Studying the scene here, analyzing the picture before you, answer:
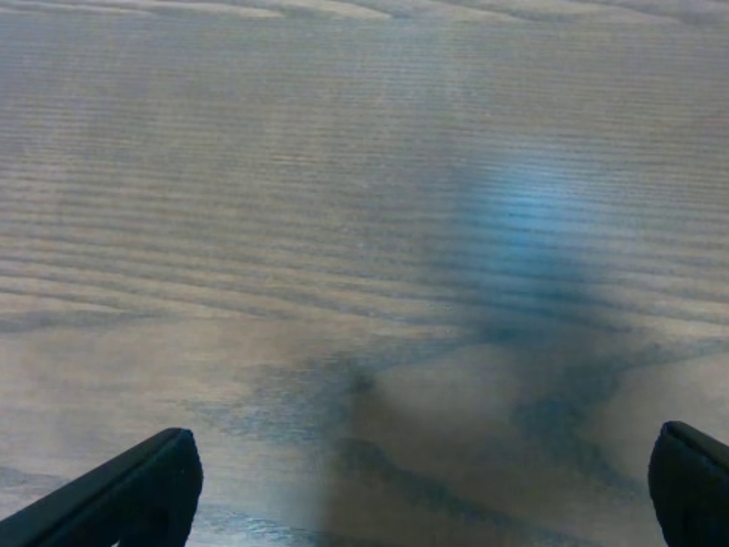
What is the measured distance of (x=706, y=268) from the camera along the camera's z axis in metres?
0.187

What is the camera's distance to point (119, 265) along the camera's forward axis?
0.223 m

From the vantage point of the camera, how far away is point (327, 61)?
26.5 cm

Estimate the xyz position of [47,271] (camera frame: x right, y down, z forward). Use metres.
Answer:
(-0.136, -0.001, 0.226)

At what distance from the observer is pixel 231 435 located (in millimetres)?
184

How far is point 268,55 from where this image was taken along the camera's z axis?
0.271m

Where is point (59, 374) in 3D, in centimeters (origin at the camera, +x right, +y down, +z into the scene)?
(-11.8, 3.9, 20.4)

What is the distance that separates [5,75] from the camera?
28.7 centimetres

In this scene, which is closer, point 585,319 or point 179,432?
point 179,432

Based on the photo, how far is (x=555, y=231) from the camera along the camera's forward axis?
0.668 ft

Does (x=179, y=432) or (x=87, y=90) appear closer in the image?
(x=179, y=432)

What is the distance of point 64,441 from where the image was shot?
0.192 m

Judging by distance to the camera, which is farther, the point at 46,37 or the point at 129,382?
the point at 46,37

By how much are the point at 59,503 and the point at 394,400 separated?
12.3 cm

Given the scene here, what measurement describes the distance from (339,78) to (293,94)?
25 millimetres

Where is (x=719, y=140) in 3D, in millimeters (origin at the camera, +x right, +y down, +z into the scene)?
(166, -62, 213)

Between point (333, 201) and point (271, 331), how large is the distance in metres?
0.065

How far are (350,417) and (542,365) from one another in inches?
2.92

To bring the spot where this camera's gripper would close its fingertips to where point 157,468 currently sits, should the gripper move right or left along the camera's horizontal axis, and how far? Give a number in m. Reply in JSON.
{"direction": "left", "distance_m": 0.045}

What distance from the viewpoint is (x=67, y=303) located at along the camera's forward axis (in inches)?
8.58

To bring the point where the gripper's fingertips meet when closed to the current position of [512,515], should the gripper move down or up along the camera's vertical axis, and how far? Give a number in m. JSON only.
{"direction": "down", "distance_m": 0.047}

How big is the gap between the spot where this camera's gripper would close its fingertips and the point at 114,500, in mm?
50

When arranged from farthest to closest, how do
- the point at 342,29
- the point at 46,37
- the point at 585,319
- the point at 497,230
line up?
1. the point at 46,37
2. the point at 342,29
3. the point at 497,230
4. the point at 585,319

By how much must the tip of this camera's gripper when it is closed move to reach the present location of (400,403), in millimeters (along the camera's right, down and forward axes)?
(4, 14, 86)

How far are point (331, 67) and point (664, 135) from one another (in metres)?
0.169

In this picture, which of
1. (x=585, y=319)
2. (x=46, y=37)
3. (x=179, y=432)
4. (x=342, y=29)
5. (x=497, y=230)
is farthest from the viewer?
(x=46, y=37)

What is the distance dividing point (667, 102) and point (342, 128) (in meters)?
0.160
